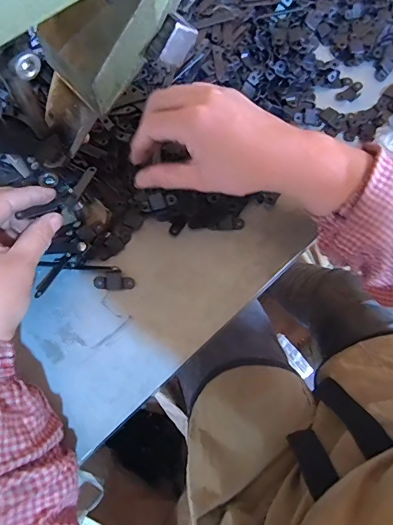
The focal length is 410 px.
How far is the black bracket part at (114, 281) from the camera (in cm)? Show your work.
Edges: (93, 283), (133, 279)
Real span ~ 3.6 cm
Apparent span = sqrt((133 - 93)**2 + (283 - 279)**2) = 40 px
Depth = focal length * real span / apparent span = 410 * 3.6 / 40 = 36.9 cm
